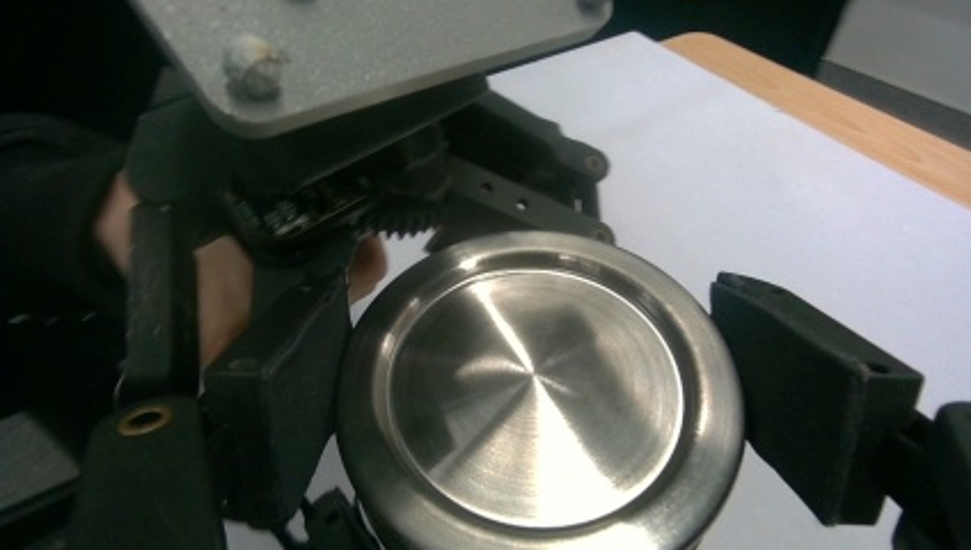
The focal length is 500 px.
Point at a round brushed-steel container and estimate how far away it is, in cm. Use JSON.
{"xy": [541, 397], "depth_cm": 7.6}
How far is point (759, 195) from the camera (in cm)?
34.7
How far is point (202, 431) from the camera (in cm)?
5.9
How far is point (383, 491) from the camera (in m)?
0.07
